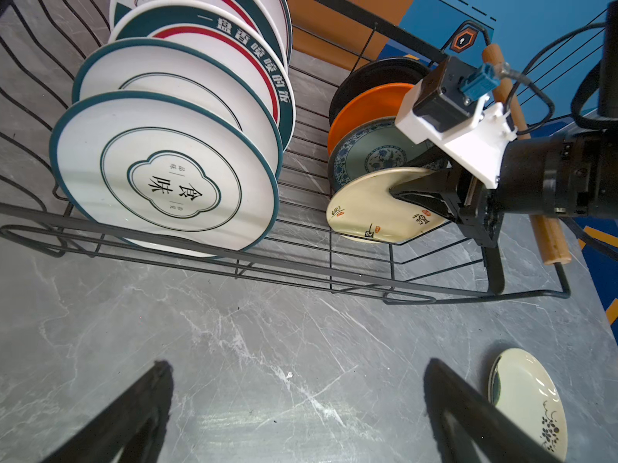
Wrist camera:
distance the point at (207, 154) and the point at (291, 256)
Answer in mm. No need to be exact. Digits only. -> 175
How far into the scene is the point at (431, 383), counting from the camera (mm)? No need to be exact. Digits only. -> 94
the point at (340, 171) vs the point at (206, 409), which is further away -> point at (340, 171)
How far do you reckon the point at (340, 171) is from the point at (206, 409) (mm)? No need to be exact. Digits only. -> 307
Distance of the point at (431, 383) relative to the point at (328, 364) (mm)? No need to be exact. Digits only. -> 249
